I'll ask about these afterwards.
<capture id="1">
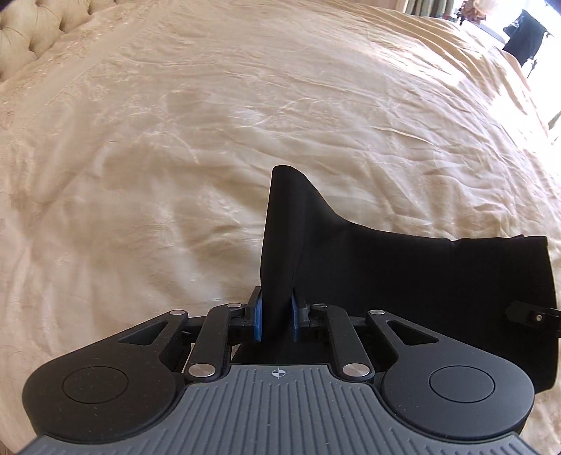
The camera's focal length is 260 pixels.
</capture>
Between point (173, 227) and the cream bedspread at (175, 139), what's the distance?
139 mm
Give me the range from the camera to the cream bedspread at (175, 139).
325 mm
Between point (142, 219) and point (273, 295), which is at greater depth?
point (142, 219)
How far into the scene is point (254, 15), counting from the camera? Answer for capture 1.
644 mm
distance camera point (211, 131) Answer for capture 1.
334 mm
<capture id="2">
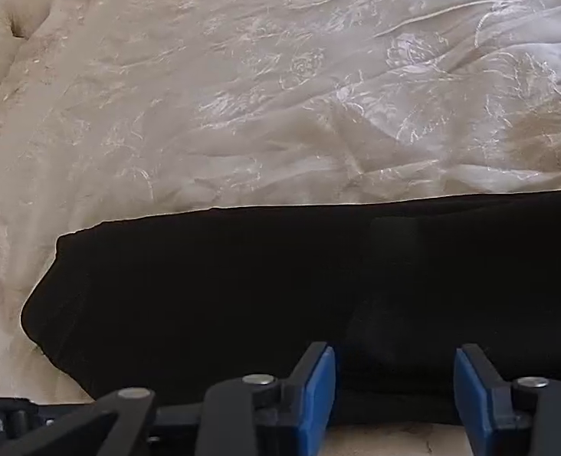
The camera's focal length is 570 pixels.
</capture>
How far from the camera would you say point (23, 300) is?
669 mm
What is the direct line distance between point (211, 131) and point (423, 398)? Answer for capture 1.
362 mm
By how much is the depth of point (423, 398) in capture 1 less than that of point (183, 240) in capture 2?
412 mm
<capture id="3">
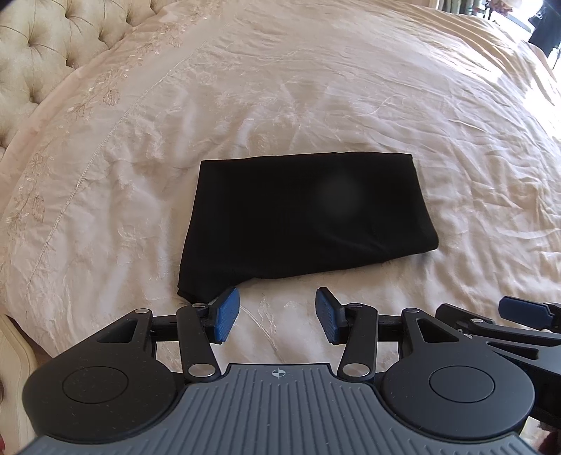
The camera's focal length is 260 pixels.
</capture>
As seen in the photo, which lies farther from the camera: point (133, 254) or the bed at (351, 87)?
the bed at (351, 87)
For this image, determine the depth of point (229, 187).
361 mm
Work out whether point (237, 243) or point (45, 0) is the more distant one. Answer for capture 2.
point (45, 0)
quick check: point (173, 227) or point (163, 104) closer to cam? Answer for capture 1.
point (173, 227)
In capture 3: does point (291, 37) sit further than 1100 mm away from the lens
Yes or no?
no
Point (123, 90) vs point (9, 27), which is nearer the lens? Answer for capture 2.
point (123, 90)
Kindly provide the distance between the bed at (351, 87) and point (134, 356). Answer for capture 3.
564 mm
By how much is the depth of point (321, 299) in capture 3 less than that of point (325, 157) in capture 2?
299 mm
